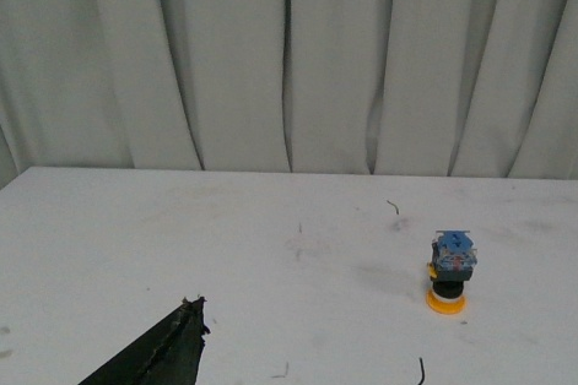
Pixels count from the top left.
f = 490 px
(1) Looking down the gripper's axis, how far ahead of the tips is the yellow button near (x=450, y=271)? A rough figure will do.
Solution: 27 centimetres
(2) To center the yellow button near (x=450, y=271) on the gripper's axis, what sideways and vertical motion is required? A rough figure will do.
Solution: 8 centimetres to the right; 20 centimetres down
